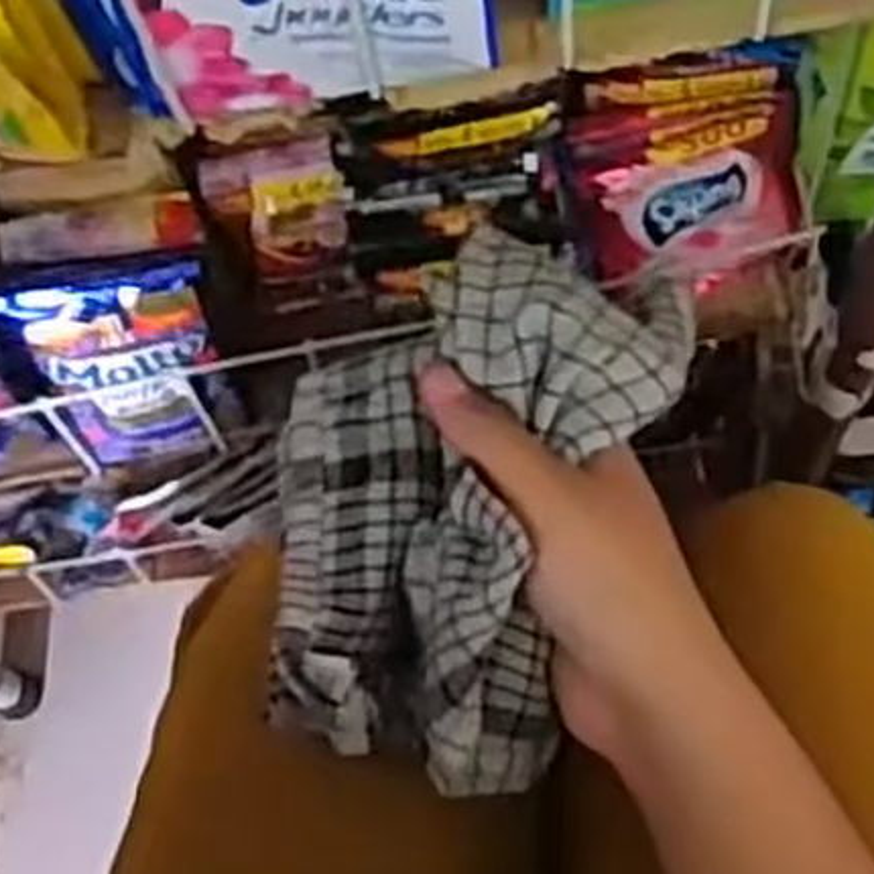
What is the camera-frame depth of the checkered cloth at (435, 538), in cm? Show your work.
Edge pixels: (533, 242), (352, 755)
Physical span across the view ≈ 16.8 cm
Span in the image = √((533 - 352)² + (755 - 242)²) = 544 px
Focal length ≈ 1470 px
Depth = focal length × physical span / span in the image = 1470 × 16.8 / 544 = 45.4 cm
